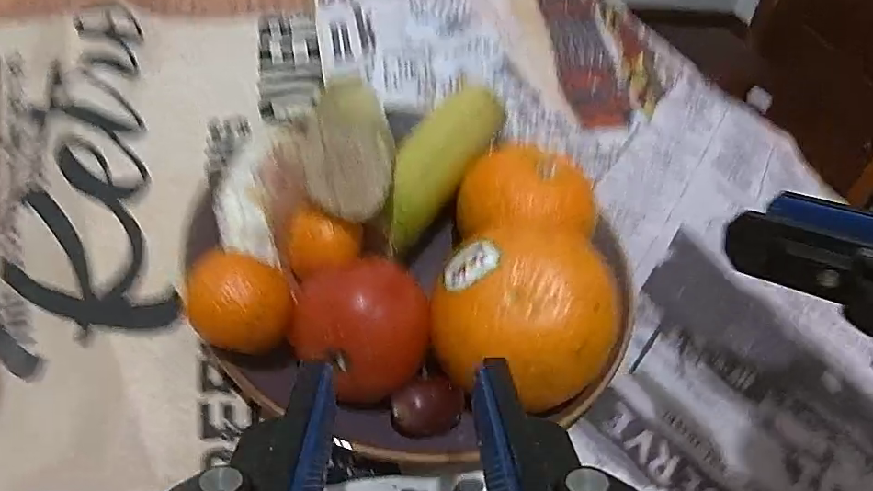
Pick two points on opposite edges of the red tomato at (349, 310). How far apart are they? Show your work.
Physical size ≈ 4.8 cm
Edges: (313, 273), (415, 377)
Size in pixels = √((415 - 313)² + (377 - 273)²) = 146 px
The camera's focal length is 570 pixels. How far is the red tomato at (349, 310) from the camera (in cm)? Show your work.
Distance = focal length · physical size / size in pixels = 570 · 4.8 / 146 = 18.7 cm
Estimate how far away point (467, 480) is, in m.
0.187
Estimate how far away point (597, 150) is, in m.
0.323
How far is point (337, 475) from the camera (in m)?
0.183
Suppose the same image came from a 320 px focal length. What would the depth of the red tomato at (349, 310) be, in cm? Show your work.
Distance = focal length · physical size / size in pixels = 320 · 4.8 / 146 = 10.5 cm
